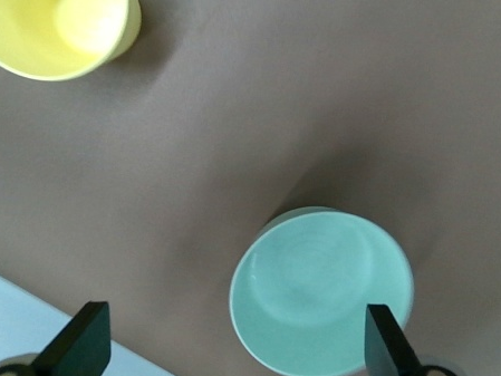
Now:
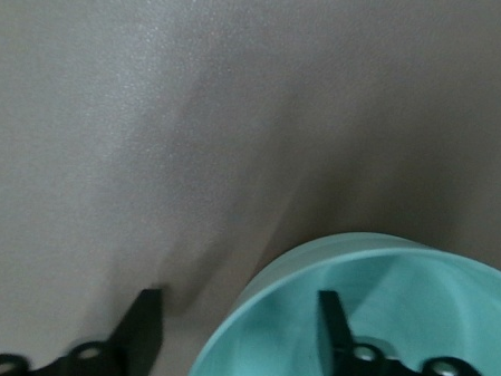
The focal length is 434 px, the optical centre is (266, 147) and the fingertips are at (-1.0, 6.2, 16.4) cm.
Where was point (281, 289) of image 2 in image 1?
[277, 230]
